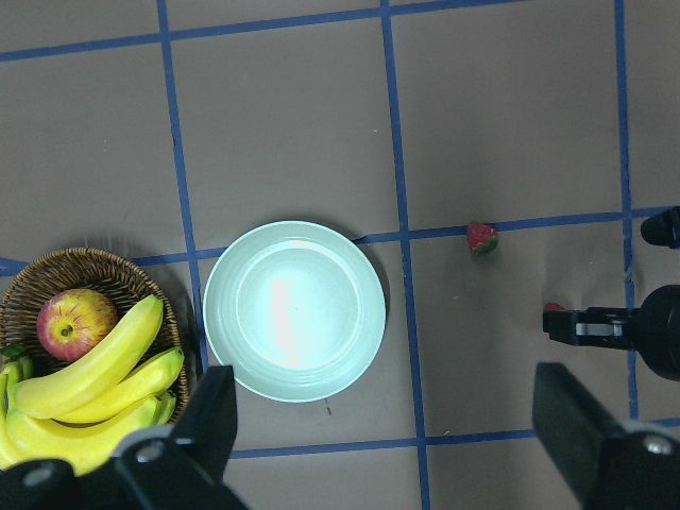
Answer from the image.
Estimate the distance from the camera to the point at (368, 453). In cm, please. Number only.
57.2
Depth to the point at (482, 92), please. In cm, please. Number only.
52.9
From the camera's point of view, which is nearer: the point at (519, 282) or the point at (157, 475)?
point at (157, 475)
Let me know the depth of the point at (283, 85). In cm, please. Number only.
53.3
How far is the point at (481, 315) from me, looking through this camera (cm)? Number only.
55.3
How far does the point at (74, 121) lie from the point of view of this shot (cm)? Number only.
54.1
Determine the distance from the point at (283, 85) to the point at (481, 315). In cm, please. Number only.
33.2
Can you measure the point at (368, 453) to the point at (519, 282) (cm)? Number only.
26.0
